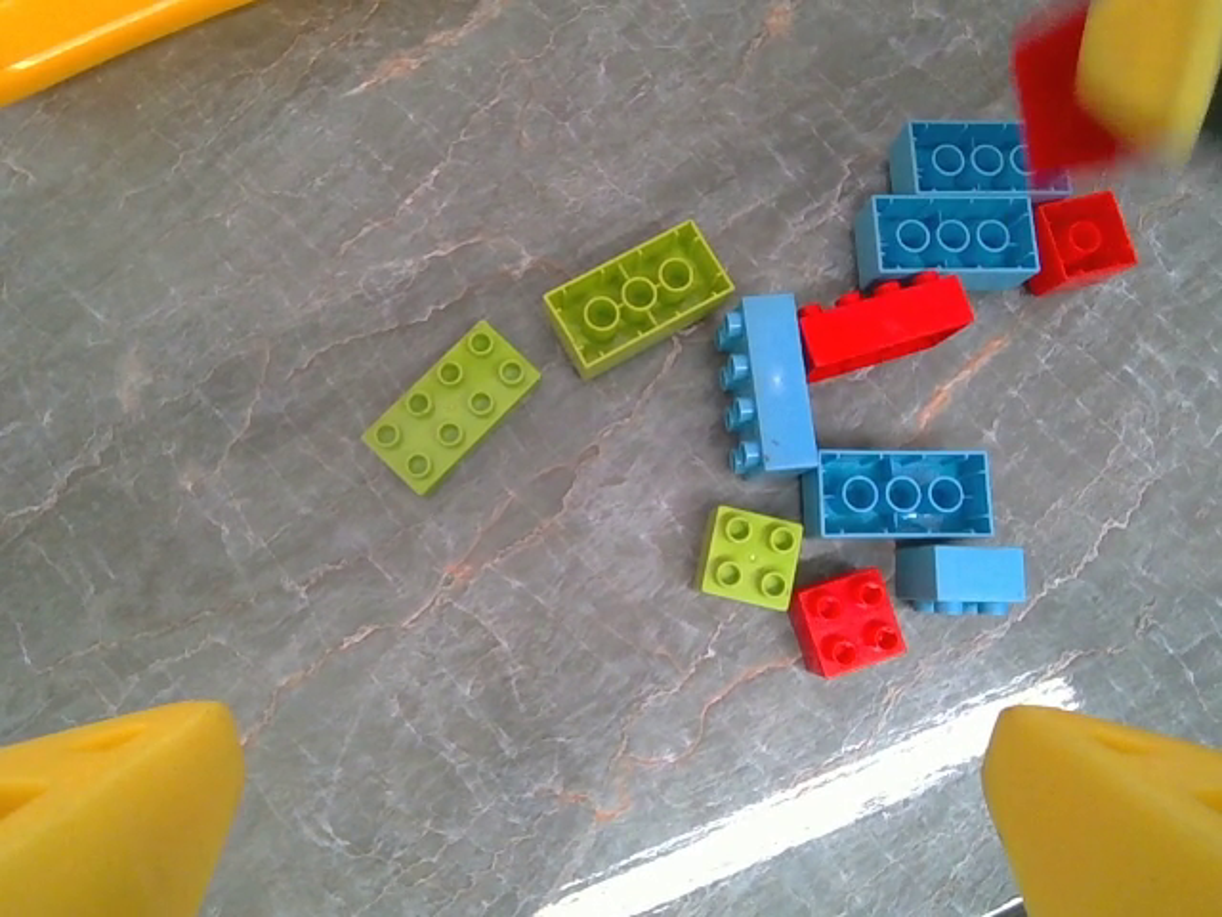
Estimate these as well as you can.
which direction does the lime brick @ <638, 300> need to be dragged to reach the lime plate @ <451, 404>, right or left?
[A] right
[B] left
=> [B]
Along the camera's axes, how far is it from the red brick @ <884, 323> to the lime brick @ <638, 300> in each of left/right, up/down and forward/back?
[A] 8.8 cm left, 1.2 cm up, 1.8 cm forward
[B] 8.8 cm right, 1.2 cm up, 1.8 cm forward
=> [A]
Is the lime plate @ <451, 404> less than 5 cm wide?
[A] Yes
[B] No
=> [A]
